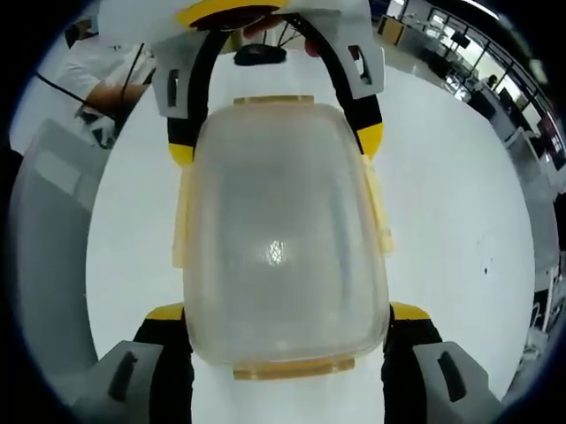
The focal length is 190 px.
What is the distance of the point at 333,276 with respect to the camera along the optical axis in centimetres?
9.5

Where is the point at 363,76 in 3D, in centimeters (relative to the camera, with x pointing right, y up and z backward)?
(4.1, 7.6, -7.3)

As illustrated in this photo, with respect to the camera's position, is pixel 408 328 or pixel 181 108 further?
pixel 181 108

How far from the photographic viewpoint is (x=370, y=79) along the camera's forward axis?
0.072 metres

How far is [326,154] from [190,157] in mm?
98

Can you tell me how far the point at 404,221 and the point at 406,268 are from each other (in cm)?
5.0

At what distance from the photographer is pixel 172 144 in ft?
0.366

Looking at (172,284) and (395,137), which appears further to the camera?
(395,137)

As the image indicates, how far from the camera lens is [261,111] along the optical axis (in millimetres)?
119

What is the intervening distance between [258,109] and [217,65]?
0.289 metres

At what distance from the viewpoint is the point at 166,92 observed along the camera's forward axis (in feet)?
0.244

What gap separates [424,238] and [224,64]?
0.437m

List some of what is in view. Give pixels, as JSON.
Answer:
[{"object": "container", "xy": [284, 238]}, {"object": "grey chair", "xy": [44, 256]}, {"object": "white shirt", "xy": [88, 71]}]

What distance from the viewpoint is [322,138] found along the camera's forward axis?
0.117m

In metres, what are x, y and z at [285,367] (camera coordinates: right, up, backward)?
(0.000, -0.075, -0.073)

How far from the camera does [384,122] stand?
220 mm

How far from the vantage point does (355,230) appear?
0.334ft

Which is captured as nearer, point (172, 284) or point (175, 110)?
point (175, 110)
